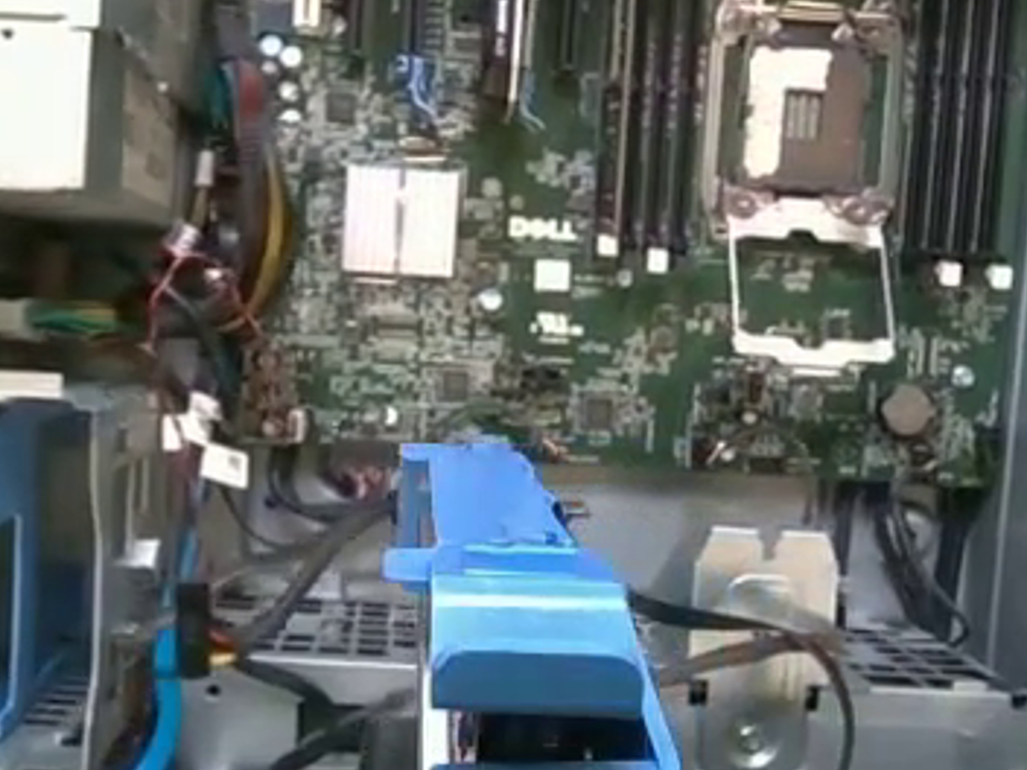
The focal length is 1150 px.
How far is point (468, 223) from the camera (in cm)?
45.5
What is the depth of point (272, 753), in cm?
38.4
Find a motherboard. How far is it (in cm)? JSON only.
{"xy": [631, 4], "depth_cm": 44.5}
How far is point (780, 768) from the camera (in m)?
0.388
